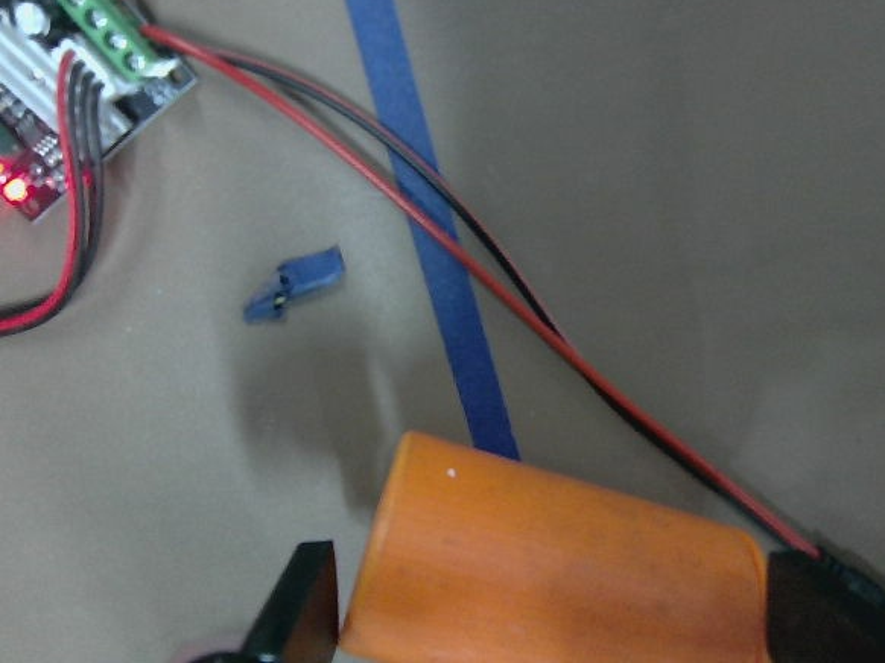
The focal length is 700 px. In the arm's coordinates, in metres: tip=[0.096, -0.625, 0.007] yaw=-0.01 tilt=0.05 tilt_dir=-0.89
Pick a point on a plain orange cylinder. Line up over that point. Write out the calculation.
Plain orange cylinder: at (548, 557)
Where the gripper would land: (545, 553)
Gap right in the image ≈ -0.002 m
Gap up in the image ≈ 0.013 m
Image right, in the arm's axes = (cos(yaw), sin(yaw)) = (cos(-0.01), sin(-0.01)) = (1.000, -0.010)
Image up, in the arm's axes = (-sin(yaw), cos(yaw)) = (0.010, 1.000)
Move = gap right · image right + gap up · image up = -0.002 · (1.000, -0.010) + 0.013 · (0.010, 1.000) = (-0.002, 0.013) m
Goal = tip + move = (0.096, -0.625) + (-0.002, 0.013) = (0.094, -0.612) m
Length of the move = √((-0.002)² + 0.013²) = 0.013 m
Already lined up (within 0.02 m)? 0.013 < 0.02, so yes
